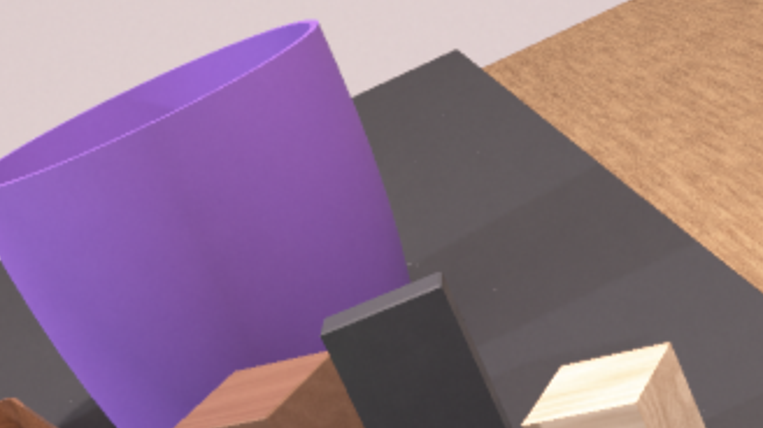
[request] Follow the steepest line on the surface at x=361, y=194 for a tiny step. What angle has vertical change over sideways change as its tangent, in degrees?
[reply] 85
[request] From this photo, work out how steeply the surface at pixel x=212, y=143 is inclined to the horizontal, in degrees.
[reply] 89
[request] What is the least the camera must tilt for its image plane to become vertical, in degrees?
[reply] 13
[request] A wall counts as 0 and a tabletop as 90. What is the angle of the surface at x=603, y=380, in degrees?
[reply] 90
